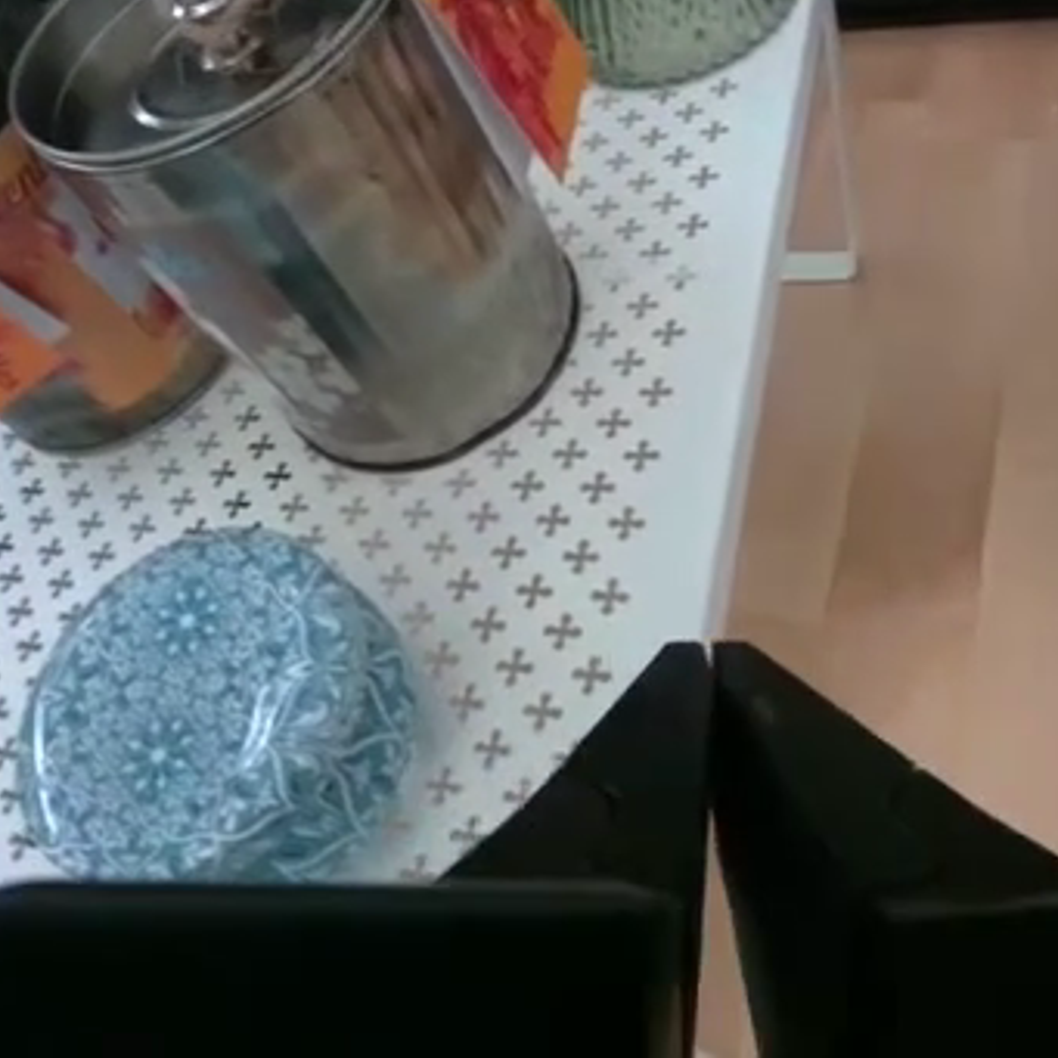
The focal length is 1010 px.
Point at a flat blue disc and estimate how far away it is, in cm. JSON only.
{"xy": [212, 712], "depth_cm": 16.0}
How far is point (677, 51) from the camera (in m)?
0.26
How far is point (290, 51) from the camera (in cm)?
16.7
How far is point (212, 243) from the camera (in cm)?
16.8
